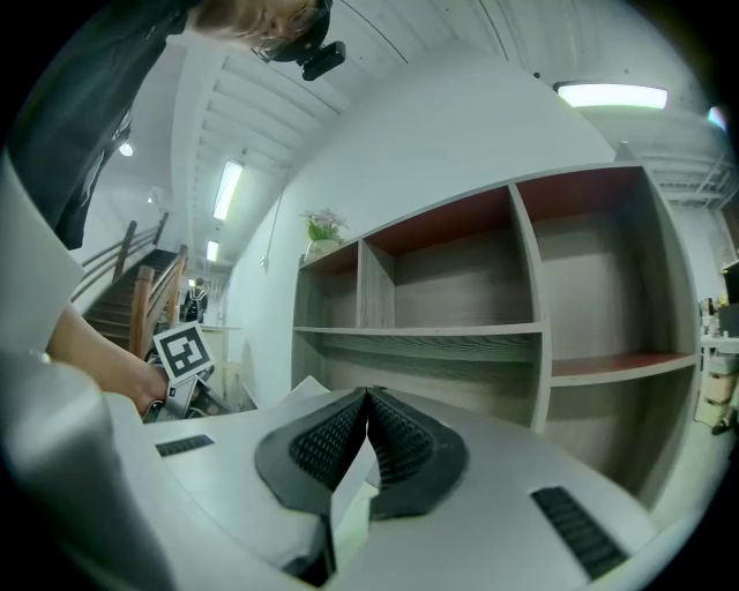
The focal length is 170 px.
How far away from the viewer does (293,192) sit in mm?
1324

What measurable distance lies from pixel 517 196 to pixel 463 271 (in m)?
0.189

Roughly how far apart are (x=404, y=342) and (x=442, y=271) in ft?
0.621

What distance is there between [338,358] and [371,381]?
15.1 cm

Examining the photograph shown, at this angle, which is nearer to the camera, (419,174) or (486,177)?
(486,177)

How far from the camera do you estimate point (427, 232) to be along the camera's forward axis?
353 mm

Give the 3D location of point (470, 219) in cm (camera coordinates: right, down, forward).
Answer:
(19.8, -15.6, 29.2)

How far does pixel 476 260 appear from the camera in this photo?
33.5 cm

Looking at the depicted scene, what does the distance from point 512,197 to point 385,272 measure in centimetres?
31.2

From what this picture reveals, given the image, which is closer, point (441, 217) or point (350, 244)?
point (441, 217)

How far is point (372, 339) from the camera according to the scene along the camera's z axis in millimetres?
473

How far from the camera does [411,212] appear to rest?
1.005 ft

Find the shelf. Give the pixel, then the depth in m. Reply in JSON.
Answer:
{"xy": [462, 333], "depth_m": 0.221}

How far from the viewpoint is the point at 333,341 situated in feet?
1.944

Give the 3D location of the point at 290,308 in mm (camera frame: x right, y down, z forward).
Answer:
(-439, 49, 927)

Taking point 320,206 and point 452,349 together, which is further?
point 320,206

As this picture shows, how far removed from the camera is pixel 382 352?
45.1cm

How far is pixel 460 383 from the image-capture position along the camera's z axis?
31.9 centimetres
